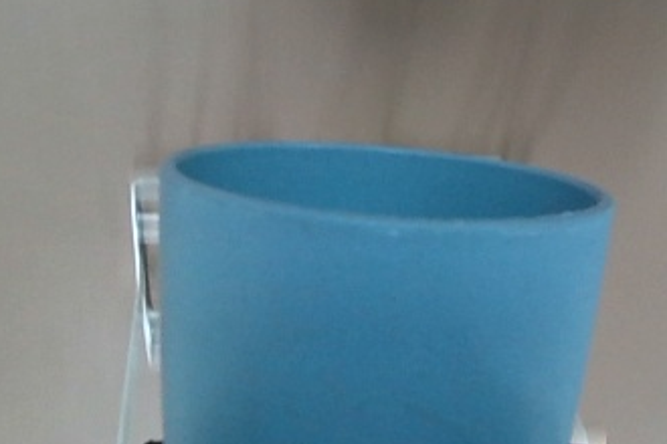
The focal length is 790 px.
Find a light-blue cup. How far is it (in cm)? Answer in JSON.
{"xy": [380, 307], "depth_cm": 10.0}
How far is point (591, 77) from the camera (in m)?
0.477
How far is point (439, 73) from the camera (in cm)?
45.1
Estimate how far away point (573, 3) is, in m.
0.447
